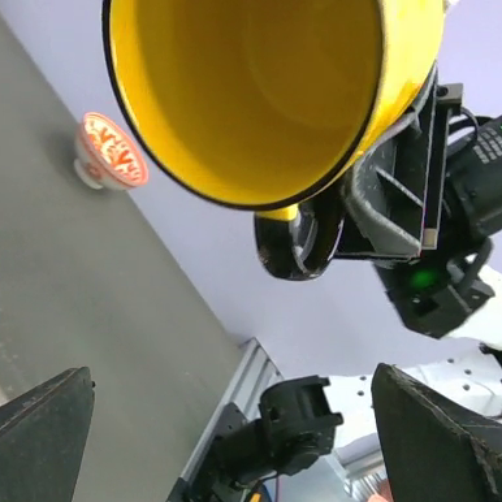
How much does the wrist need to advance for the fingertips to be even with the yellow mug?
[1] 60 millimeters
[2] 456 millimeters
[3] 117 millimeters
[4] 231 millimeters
3
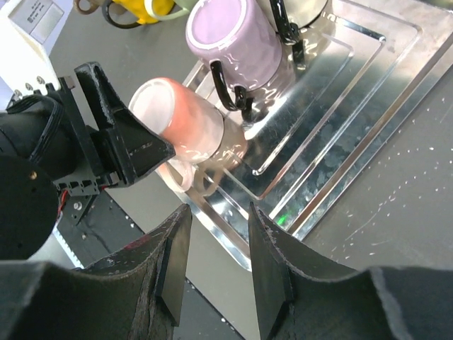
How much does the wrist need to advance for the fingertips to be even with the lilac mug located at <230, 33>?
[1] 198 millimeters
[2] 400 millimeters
1
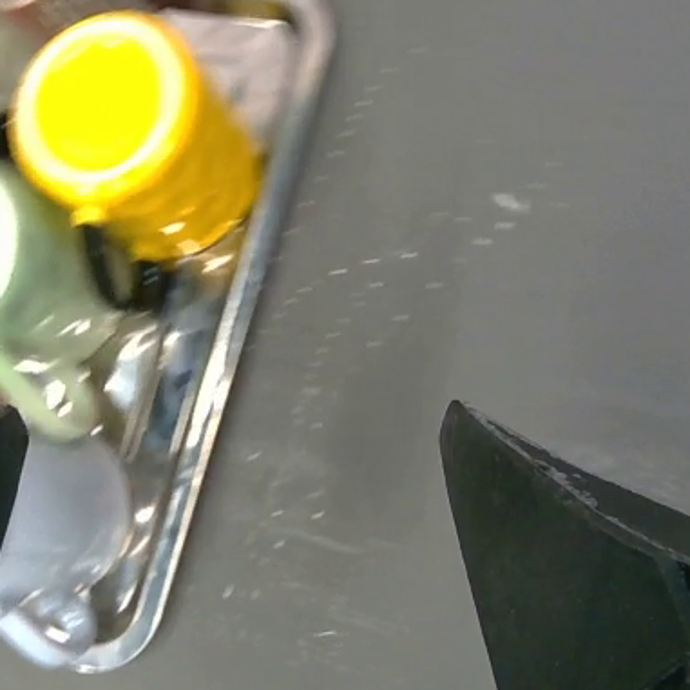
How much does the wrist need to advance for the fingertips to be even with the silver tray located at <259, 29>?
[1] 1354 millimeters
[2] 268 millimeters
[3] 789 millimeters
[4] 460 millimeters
2
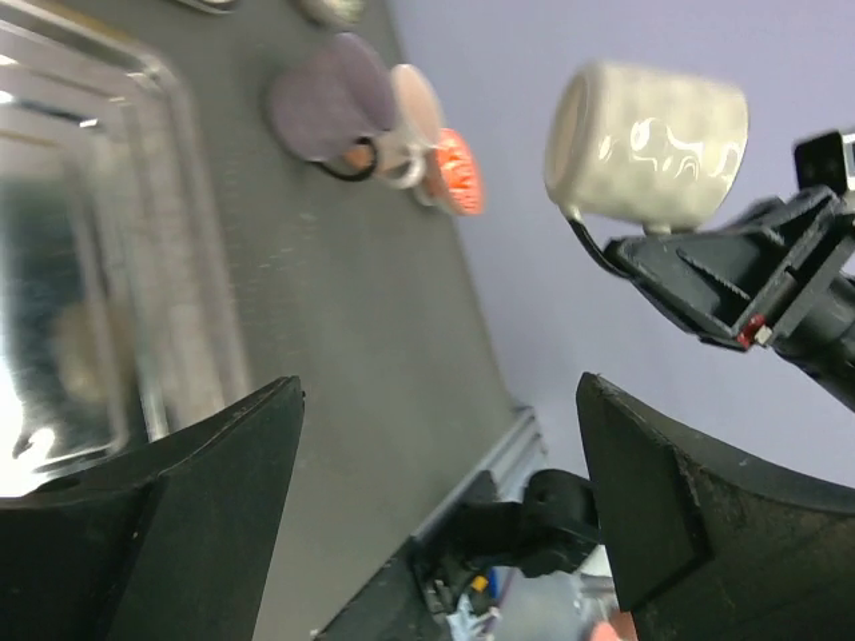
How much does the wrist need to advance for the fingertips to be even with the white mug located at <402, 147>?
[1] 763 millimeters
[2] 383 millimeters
2
